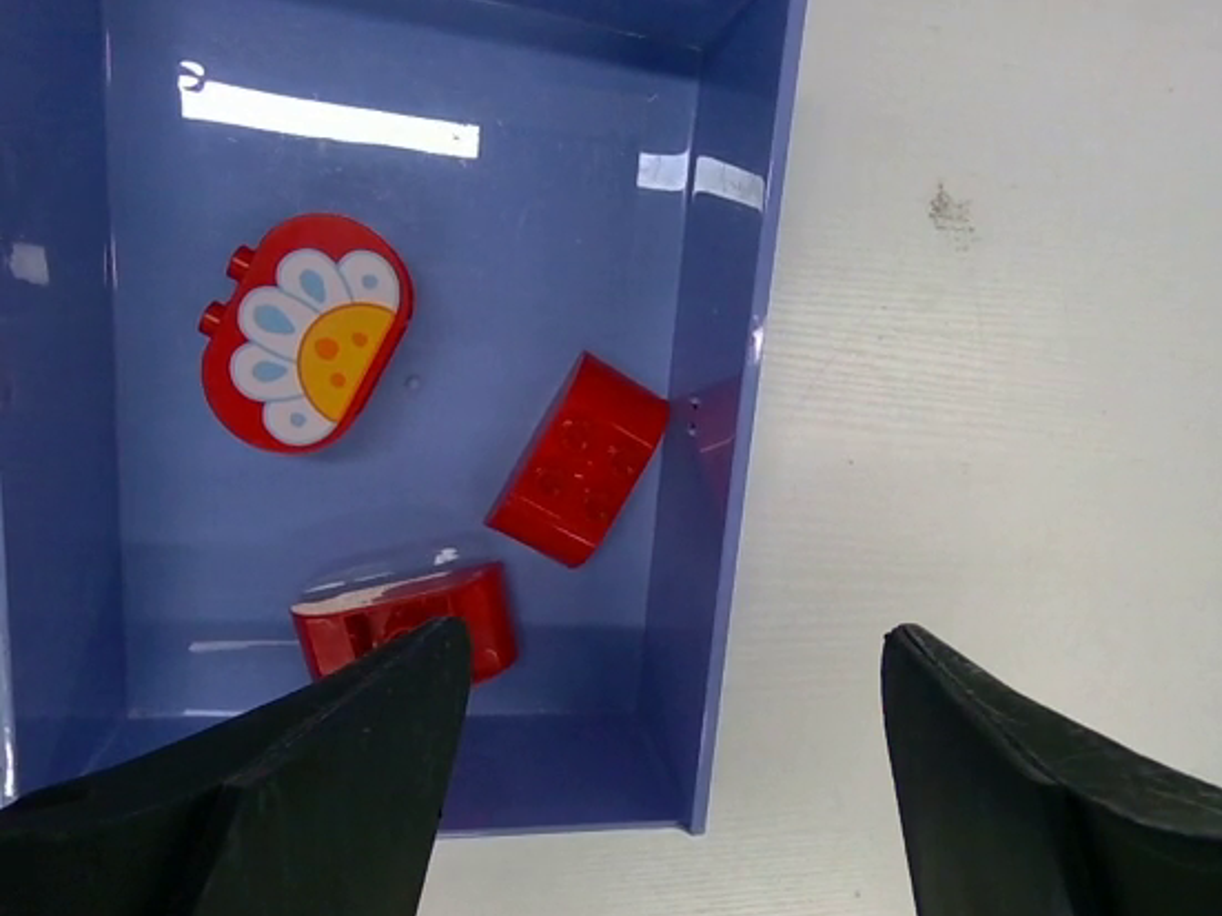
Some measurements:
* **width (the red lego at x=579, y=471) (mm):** 32
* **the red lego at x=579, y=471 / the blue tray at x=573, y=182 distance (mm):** 85
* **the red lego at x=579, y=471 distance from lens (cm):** 26
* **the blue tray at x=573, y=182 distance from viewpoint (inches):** 10
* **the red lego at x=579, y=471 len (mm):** 58
